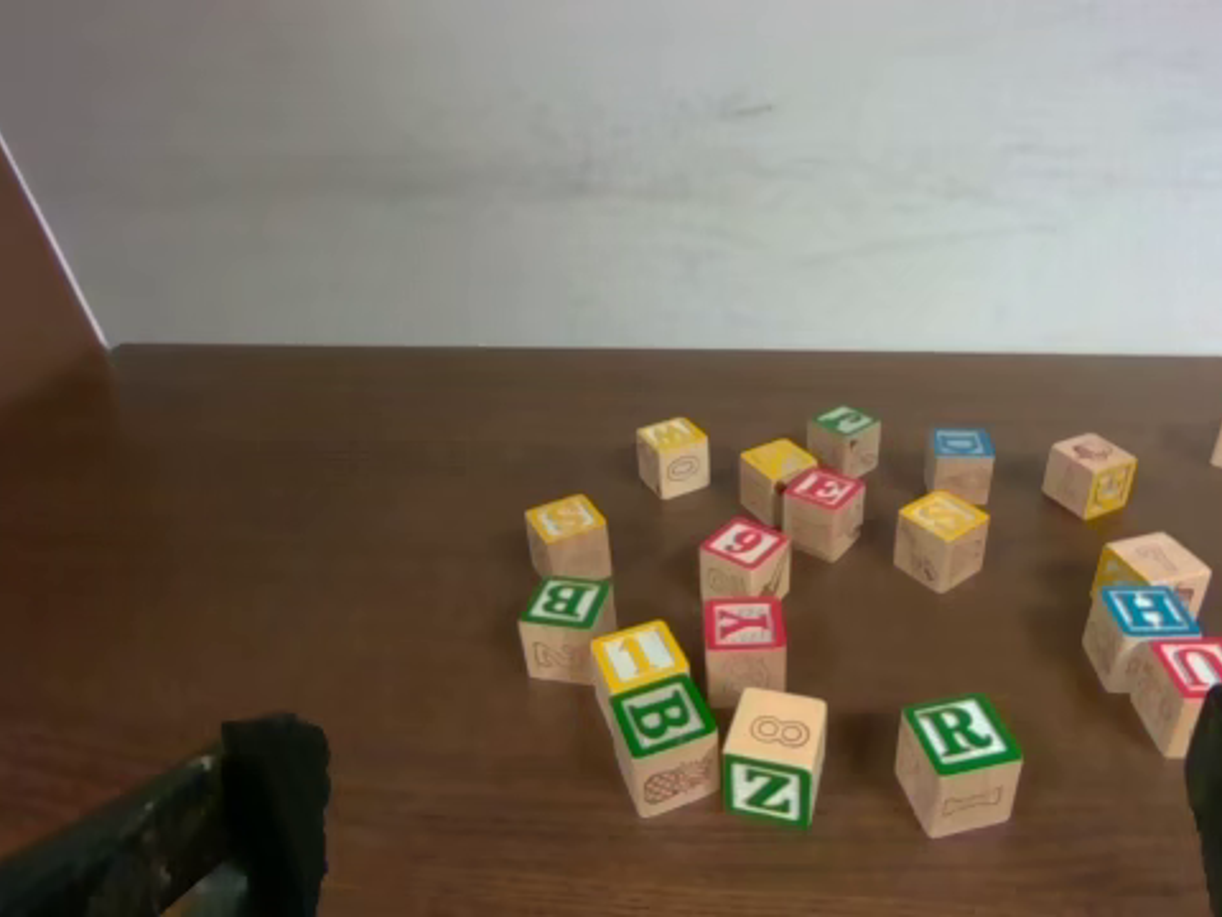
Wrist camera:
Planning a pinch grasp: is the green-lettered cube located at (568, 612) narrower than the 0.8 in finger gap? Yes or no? No.
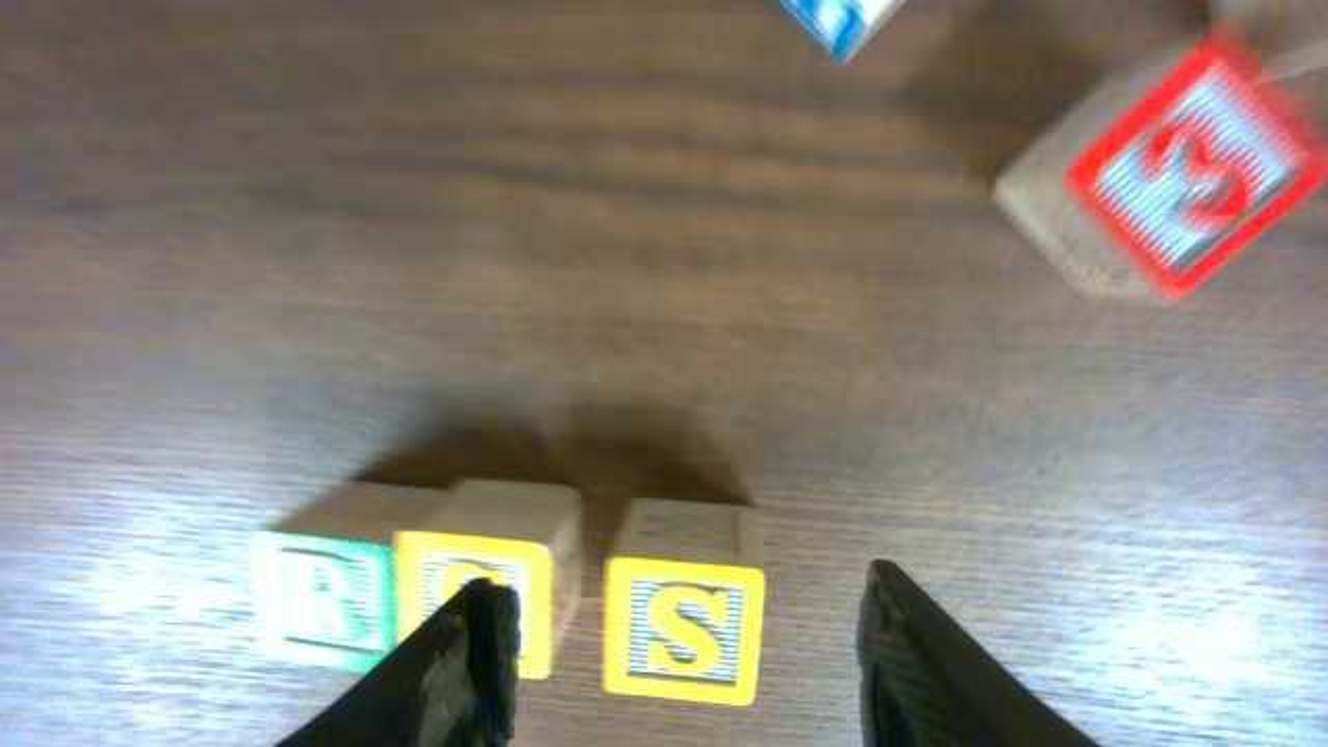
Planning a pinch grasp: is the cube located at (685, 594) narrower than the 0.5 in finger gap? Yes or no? No.
